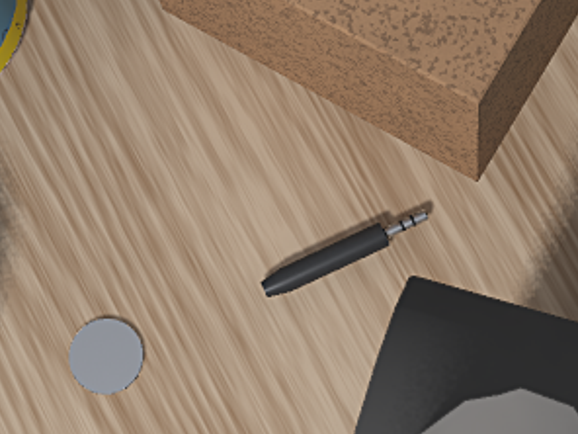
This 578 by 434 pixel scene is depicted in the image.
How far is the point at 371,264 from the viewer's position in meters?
0.582

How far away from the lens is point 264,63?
596 millimetres

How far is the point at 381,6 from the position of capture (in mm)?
509

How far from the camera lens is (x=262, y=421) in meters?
0.575

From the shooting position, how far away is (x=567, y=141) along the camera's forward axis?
23.03 inches
